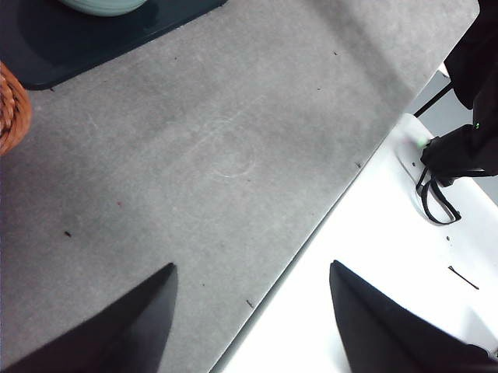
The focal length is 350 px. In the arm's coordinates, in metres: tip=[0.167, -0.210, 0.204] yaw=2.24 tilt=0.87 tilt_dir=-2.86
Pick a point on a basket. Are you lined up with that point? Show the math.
Basket: pixel (9, 109)
Going straight down, the gripper lands at: (159, 315)
Offset right in the picture ≈ -0.116 m
Offset up in the picture ≈ 0.110 m
Picture right, in the arm's axes = (cos(yaw), sin(yaw)) = (cos(2.24), sin(2.24)) = (-0.620, 0.784)
Picture up, in the arm's axes = (-sin(yaw), cos(yaw)) = (-0.784, -0.620)
Move = offset right × picture right + offset up × picture up = -0.116 × (-0.620, 0.784) + 0.110 × (-0.784, -0.620) = (-0.014, -0.159) m
Target = tip + move = (0.167, -0.210) + (-0.014, -0.159) = (0.153, -0.369) m
Distance to move = √((-0.014)² + (-0.159)²) = 0.160 m
Lined up (within 0.02 m)? 0.160 ≥ 0.02, so no
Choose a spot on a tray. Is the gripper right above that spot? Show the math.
Tray: pixel (47, 40)
Going straight down, the gripper lands at: (159, 315)
Offset right in the picture ≈ -0.123 m
Offset up in the picture ≈ 0.214 m
Picture right, in the arm's axes = (cos(yaw), sin(yaw)) = (cos(2.24), sin(2.24)) = (-0.620, 0.784)
Picture up, in the arm's axes = (-sin(yaw), cos(yaw)) = (-0.784, -0.620)
Move = offset right × picture right + offset up × picture up = -0.123 × (-0.620, 0.784) + 0.214 × (-0.784, -0.620) = (-0.092, -0.229) m
Target = tip + move = (0.167, -0.210) + (-0.092, -0.229) = (0.075, -0.439) m
Distance to move = √((-0.092)² + (-0.229)²) = 0.247 m
Lined up (within 0.02 m)? 0.247 ≥ 0.02, so no
